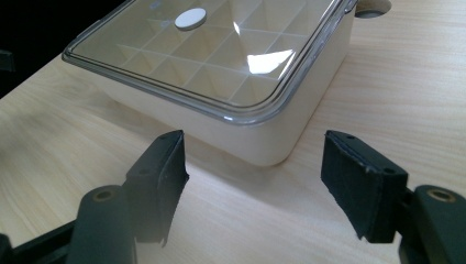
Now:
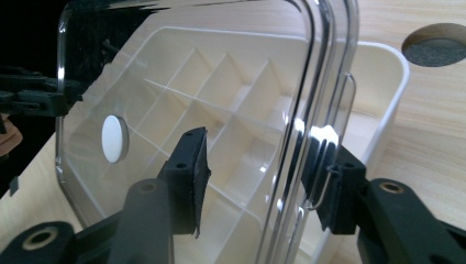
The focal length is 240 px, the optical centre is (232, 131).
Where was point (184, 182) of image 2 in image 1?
on the gripper
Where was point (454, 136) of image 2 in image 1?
[382, 49]
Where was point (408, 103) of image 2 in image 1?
[354, 36]
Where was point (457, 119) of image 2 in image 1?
[383, 41]
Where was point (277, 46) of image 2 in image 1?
out of view
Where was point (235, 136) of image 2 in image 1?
[233, 51]
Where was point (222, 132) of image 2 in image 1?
[226, 40]
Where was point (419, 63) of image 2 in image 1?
[359, 18]
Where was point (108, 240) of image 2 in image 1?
on the gripper
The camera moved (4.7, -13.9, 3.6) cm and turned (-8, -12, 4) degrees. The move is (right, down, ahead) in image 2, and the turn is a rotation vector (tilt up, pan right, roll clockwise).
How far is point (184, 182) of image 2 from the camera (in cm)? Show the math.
Match in image 1: it moves with the camera, so can't triangulate
Depth by eye ≈ 7.0 cm
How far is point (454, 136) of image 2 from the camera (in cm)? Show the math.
Match in image 1: (382, 49)
Lens distortion: small
Corrected for the turn = (382, 49) rotated by (8, 12, -4) degrees = (470, -26)
Disparity in y = -26 - 136 = -162 px
Pixels from centre = -26 - 131 = -157 px
Depth = (focal length · move down - pixels from centre · move ahead) / disparity = (240 · (-13.9) - (-157) · 3.6) / (-162) = (-3336 - (-565.2)) / (-162) = -2770.8 / (-162) = 17.1 cm
